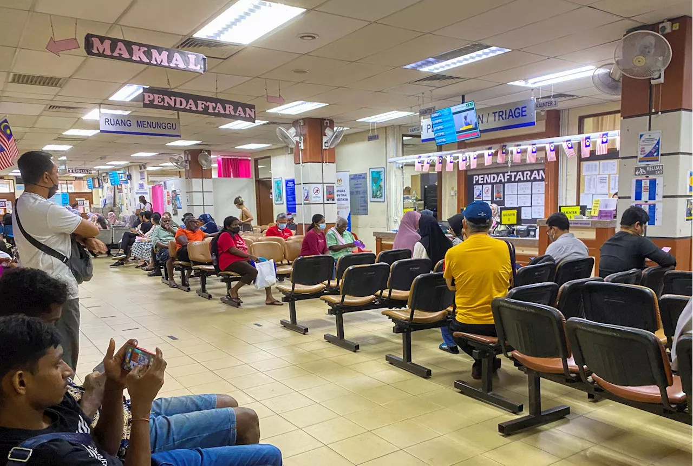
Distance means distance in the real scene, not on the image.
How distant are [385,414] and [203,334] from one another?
117 inches

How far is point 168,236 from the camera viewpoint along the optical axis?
1002 cm

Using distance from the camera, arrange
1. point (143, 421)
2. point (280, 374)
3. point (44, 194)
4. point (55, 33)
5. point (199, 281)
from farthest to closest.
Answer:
point (199, 281) > point (55, 33) > point (280, 374) > point (44, 194) > point (143, 421)

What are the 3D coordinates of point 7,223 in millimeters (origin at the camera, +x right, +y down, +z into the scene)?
(-7535, -210, 10672)

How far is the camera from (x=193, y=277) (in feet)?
31.0

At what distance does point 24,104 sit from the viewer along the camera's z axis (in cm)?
813

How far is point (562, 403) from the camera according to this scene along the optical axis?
3.45 metres

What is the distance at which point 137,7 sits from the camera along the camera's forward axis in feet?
14.3

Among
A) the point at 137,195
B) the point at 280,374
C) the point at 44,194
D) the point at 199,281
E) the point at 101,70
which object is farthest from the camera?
the point at 137,195

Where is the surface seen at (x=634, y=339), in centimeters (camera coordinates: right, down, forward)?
(132, 49, 219)

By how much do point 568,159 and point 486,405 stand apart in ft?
24.2

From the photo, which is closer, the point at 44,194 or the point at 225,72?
the point at 44,194

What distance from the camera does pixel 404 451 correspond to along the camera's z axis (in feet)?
9.25

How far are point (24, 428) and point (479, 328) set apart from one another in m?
2.87

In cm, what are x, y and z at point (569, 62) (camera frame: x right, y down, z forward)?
(304, -233, 654)

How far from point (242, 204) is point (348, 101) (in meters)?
4.47

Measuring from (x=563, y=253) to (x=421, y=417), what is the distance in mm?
2454

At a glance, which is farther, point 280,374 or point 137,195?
point 137,195

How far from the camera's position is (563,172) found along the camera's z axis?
9.53 metres

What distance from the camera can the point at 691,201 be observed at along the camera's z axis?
5078mm

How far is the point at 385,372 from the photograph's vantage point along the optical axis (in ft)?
13.6

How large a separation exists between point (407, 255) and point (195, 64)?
126 inches

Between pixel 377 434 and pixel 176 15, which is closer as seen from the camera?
pixel 377 434
